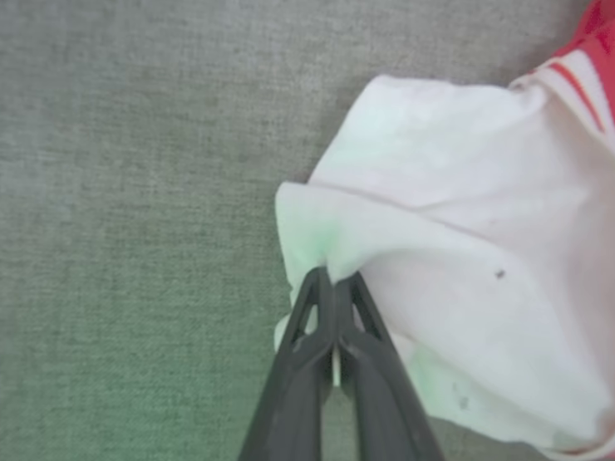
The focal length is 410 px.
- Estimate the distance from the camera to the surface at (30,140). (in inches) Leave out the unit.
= 4
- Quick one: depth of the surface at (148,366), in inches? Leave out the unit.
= 4
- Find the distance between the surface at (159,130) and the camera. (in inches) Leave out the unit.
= 4
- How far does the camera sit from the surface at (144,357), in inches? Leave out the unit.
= 4
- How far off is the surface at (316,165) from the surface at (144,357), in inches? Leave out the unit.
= 3
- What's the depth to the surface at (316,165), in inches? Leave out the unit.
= 4
